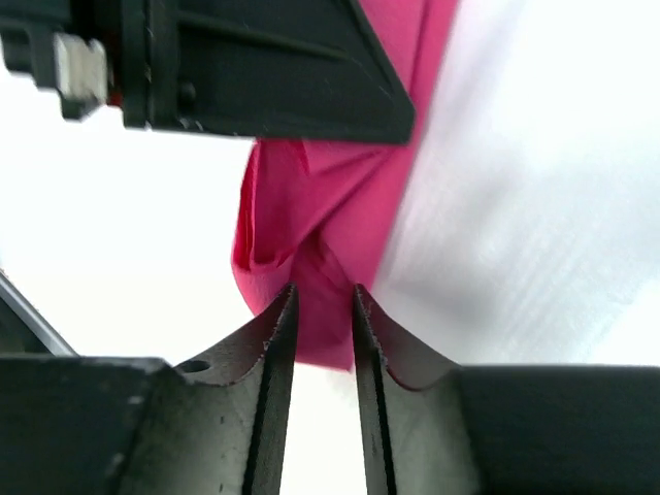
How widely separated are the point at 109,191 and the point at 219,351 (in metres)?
0.181

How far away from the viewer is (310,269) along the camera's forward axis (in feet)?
0.496

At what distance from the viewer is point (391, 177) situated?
0.477ft

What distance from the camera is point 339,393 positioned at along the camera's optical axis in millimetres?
167

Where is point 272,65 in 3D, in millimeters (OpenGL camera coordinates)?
(-15, 47, -105)

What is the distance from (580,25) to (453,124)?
1.84 inches

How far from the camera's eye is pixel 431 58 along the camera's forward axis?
5.54 inches

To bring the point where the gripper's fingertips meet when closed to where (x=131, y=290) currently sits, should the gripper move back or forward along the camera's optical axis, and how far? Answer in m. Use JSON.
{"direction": "forward", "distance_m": 0.071}

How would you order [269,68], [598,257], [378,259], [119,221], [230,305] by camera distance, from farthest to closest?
1. [119,221]
2. [230,305]
3. [378,259]
4. [598,257]
5. [269,68]

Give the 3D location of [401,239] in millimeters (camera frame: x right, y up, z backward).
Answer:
(27, 3, -153)

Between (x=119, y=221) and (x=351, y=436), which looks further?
(x=119, y=221)

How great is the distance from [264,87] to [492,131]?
80 mm

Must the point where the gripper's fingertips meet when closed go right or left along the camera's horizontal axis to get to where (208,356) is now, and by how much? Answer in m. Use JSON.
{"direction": "left", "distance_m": 0.022}

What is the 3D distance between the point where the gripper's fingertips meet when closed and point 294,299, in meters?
0.021

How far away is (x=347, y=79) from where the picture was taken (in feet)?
0.381

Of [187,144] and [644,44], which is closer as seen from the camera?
[644,44]

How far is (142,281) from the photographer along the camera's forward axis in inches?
8.51

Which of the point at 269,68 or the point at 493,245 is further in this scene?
the point at 493,245

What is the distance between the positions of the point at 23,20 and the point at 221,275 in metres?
0.137

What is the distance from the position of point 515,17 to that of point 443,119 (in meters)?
0.039

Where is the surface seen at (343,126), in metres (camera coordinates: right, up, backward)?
(0.004, 0.036, -0.120)

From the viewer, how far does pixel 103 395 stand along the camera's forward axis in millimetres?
32

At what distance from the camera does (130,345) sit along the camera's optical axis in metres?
0.223

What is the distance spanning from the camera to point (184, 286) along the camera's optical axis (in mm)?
203

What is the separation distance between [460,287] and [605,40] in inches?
3.51

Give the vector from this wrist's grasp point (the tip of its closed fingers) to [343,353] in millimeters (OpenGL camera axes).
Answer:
(8, -23, -8)

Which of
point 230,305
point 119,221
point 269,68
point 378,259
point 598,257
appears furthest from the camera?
point 119,221
